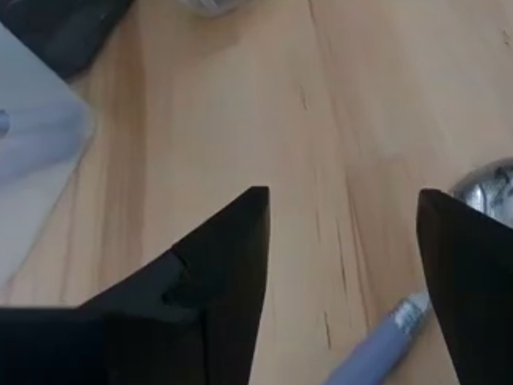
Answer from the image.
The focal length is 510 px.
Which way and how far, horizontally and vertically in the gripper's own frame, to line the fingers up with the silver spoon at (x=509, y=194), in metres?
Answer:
It's 0.06 m right and 0.03 m down in the gripper's frame.
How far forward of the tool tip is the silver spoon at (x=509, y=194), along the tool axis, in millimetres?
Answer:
71 mm from the fingertips.
